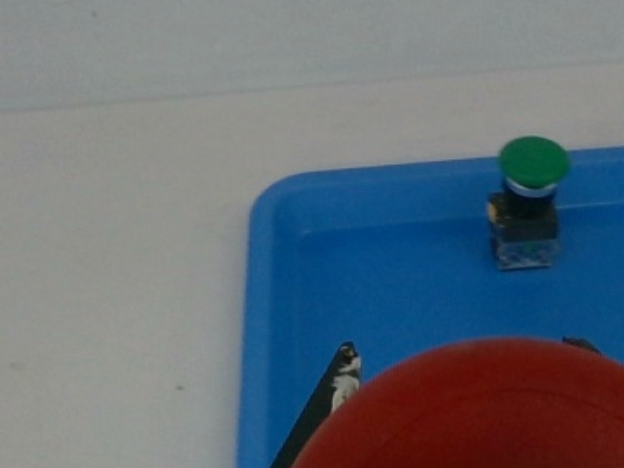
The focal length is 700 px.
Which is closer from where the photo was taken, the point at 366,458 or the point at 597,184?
the point at 366,458

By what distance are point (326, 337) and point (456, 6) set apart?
31.4 centimetres

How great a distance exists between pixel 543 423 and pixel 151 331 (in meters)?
0.355

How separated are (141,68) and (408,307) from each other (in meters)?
0.319

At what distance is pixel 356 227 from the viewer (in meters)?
0.435

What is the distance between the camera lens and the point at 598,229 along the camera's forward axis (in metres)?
0.413

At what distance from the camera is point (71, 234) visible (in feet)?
1.522

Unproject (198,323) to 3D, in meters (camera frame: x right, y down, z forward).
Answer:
(-0.061, 0.049, 0.400)

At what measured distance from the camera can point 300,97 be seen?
552mm

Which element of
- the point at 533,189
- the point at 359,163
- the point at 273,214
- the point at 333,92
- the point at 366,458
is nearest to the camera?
the point at 366,458

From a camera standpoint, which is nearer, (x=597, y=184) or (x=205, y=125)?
(x=597, y=184)

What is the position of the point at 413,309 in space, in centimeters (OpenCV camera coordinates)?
(5.6, 4.2, 38.6)

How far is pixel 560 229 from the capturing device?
16.35 inches

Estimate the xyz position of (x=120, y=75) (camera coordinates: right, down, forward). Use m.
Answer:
(-0.151, -0.127, 0.580)

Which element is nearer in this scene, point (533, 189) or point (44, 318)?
point (533, 189)

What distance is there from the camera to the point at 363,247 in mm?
423

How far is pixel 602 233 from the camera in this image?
41.0 centimetres

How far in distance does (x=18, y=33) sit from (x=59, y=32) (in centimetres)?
3.0

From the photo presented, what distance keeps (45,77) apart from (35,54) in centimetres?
1.9

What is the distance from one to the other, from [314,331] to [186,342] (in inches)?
2.73

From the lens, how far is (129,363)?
387 mm

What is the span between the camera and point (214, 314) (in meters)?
0.403

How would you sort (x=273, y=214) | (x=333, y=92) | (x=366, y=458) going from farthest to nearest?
1. (x=333, y=92)
2. (x=273, y=214)
3. (x=366, y=458)
